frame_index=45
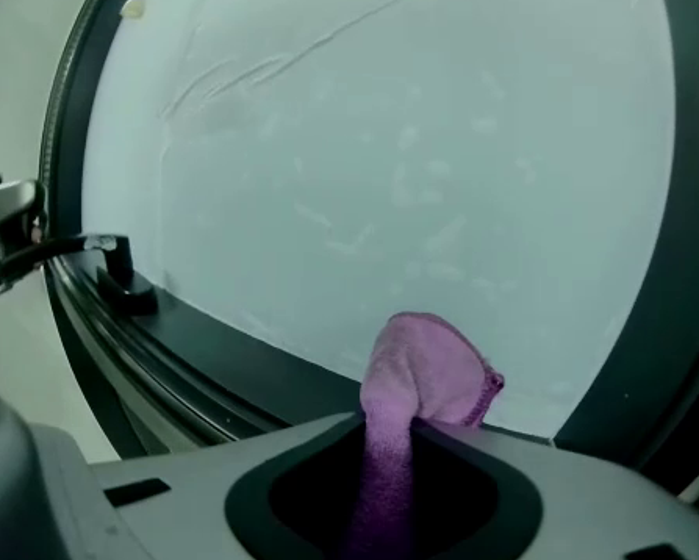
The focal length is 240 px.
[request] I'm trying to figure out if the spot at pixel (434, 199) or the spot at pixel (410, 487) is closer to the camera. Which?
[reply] spot at pixel (410, 487)
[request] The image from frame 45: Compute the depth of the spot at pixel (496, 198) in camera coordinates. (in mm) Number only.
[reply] 97
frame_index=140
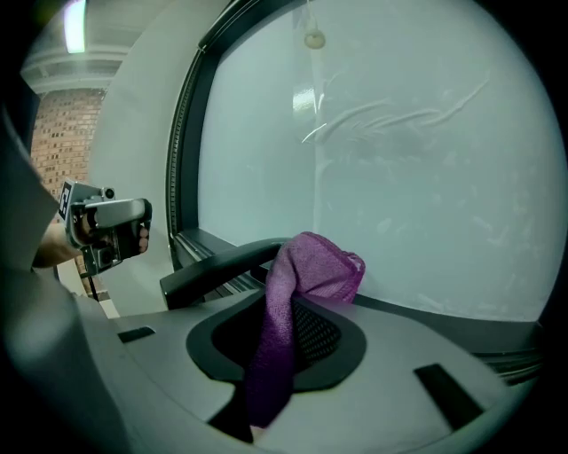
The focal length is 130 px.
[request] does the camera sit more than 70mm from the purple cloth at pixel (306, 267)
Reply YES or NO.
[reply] YES
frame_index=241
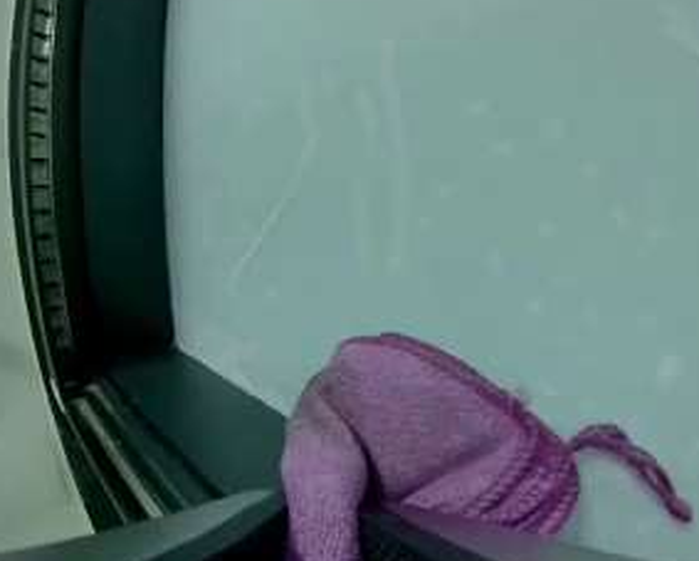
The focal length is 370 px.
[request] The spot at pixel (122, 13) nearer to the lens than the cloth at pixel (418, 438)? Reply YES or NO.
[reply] NO
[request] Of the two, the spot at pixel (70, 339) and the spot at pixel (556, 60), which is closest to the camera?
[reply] spot at pixel (556, 60)
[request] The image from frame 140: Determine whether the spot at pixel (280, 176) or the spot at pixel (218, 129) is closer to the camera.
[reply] spot at pixel (280, 176)
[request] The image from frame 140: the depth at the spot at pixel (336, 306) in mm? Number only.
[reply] 78
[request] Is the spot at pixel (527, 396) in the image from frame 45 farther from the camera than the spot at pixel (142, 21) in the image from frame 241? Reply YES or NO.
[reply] NO
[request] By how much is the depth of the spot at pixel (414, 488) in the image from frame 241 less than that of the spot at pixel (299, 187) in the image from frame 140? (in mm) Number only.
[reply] 67
